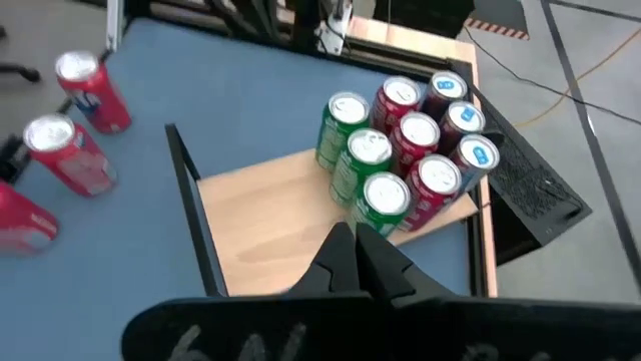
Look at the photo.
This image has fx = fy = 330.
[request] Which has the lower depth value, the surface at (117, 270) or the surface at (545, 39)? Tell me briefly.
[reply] the surface at (117, 270)
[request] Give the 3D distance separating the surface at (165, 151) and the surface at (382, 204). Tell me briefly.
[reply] About 39.1 centimetres.
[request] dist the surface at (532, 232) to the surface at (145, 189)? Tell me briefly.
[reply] About 96.7 centimetres apart.
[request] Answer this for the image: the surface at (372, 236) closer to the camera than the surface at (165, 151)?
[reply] Yep
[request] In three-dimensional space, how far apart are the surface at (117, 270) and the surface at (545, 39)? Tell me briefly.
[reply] About 317.5 centimetres, straight-line.
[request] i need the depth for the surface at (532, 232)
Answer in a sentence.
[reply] That's 90.9 centimetres.
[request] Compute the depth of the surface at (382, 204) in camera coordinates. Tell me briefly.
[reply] Somewhere near 36.5 centimetres.
